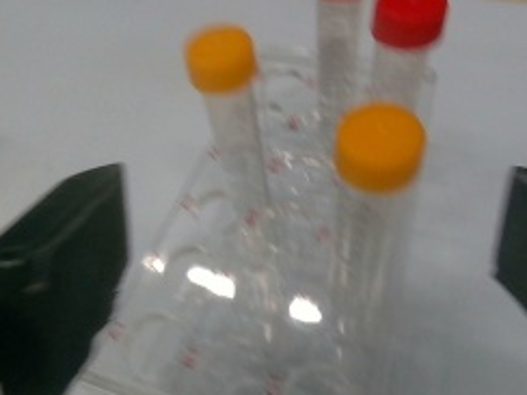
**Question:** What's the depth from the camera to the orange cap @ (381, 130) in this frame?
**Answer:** 10.8 centimetres

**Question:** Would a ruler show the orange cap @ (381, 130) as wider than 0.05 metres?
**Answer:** no

